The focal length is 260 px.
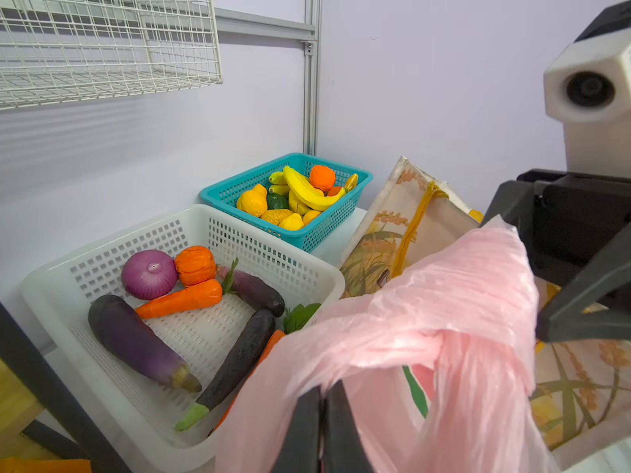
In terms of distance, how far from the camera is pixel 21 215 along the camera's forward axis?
1.145 feet

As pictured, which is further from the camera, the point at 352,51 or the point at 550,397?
the point at 352,51

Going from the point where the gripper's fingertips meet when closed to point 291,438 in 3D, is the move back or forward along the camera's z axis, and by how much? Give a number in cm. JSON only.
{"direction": "back", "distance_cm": 2.8}

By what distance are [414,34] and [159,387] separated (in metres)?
0.753

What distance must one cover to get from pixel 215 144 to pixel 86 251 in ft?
0.940

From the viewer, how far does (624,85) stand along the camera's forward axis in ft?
0.368

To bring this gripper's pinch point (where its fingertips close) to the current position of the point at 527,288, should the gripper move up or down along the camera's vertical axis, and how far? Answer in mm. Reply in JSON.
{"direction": "up", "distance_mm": 32}

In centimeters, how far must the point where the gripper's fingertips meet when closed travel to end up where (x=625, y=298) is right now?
16.5

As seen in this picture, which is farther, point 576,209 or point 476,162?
point 476,162

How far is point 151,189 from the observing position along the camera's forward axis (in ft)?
1.563

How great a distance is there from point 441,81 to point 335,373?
2.213 feet

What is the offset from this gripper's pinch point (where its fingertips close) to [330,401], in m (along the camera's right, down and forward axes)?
(0.002, -0.006, -0.018)

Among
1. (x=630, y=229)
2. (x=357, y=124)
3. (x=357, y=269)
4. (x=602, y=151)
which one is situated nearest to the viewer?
(x=630, y=229)

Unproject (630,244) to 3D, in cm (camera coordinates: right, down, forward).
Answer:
(14.2, 0.3, 11.5)

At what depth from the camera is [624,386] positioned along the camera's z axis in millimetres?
184

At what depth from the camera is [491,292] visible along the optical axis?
0.094 m

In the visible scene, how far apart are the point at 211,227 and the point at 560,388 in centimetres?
51.5

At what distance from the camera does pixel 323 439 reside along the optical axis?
0.235ft

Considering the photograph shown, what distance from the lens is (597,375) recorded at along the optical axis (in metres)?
0.196

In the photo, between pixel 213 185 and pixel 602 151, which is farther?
pixel 213 185

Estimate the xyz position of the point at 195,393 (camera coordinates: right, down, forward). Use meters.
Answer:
(-0.147, 0.181, 0.336)

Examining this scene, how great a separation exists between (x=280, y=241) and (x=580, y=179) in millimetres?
350

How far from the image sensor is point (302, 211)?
0.629m

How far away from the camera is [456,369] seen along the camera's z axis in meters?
0.085

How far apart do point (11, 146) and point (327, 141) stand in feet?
2.093

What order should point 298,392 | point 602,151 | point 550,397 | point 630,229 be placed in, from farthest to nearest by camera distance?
point 550,397 → point 602,151 → point 630,229 → point 298,392

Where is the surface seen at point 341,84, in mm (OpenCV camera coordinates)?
(70, -379, 703)
